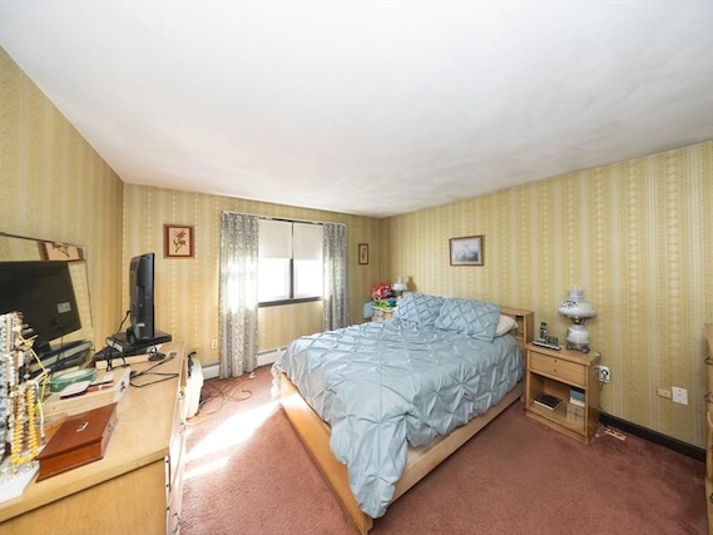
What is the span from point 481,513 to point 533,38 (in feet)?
7.98

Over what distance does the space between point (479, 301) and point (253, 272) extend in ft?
9.48

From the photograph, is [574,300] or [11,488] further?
[574,300]

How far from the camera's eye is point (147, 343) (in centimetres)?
188

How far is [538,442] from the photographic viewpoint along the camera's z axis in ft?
6.57

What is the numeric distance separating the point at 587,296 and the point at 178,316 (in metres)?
4.40

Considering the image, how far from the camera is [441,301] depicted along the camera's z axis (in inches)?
123

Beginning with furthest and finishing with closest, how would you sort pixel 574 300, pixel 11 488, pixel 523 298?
pixel 523 298
pixel 574 300
pixel 11 488

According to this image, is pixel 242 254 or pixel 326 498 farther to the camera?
pixel 242 254

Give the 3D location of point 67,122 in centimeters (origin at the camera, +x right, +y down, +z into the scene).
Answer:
(-176, -90, 171)

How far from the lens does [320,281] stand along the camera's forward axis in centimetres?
422

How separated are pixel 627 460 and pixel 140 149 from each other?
14.3 feet

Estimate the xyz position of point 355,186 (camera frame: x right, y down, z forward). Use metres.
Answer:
(0.01, -0.91, 2.87)

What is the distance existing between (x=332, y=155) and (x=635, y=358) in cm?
305

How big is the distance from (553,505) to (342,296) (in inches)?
129

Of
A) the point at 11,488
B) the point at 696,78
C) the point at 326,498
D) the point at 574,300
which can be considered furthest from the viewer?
the point at 574,300

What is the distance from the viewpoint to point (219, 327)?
3.41 metres

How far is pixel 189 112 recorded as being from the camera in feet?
5.14

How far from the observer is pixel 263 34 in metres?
1.03

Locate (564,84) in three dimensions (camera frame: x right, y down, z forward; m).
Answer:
(1.04, -0.90, 1.21)

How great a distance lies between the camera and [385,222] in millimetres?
4796

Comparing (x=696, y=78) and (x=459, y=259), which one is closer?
(x=696, y=78)

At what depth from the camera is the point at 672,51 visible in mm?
999
